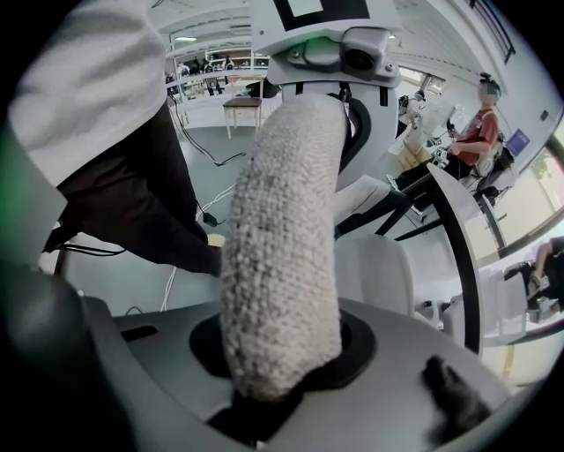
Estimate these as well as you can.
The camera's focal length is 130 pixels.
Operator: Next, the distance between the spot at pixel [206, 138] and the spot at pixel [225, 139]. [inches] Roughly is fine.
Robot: 12 in
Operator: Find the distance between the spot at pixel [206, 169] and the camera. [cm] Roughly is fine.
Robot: 115 cm
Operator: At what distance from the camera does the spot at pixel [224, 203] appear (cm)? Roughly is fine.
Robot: 99 cm
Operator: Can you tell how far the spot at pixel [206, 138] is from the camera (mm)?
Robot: 1443 mm
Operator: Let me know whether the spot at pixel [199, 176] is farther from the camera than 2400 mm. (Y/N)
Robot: N
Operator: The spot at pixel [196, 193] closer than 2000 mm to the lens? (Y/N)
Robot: Y
